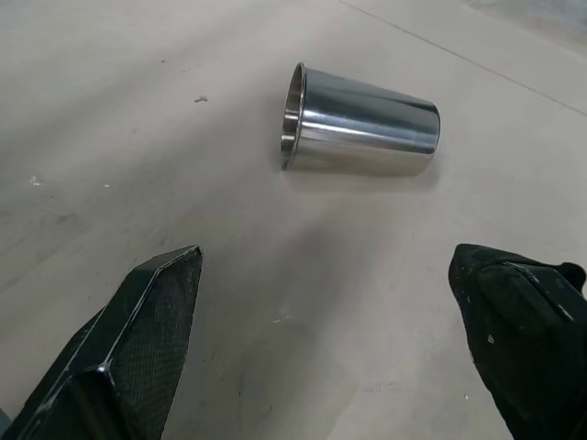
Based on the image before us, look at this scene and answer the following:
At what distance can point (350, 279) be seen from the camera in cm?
16.3

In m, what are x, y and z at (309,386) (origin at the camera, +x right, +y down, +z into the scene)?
(0.007, 0.061, 0.132)

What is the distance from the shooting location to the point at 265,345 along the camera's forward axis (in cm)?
13.8

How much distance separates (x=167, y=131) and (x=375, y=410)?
0.169 metres

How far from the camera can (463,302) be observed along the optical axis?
89 millimetres

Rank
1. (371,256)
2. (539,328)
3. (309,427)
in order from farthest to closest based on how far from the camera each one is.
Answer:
(371,256)
(309,427)
(539,328)

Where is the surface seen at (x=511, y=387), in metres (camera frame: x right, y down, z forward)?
(0.044, 0.033, 0.071)

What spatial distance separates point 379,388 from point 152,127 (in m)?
0.171

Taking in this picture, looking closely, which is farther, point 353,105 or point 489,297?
point 353,105

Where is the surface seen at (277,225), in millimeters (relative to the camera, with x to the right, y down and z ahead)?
(-6, 2, 175)

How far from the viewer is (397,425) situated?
0.416 feet

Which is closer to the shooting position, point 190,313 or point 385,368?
point 190,313

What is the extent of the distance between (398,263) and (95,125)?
6.86 inches

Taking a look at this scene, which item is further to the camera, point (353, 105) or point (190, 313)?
point (353, 105)

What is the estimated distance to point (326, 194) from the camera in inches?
7.54

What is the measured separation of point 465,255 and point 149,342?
7.6 centimetres

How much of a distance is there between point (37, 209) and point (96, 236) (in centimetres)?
3.1

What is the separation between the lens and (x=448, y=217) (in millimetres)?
197

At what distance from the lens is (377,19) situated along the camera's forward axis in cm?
33.6

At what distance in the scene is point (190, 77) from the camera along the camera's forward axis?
23.1cm

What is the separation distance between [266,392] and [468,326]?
75mm

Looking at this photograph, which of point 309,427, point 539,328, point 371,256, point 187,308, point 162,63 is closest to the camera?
point 539,328

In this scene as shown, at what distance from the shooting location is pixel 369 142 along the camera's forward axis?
7.50 inches
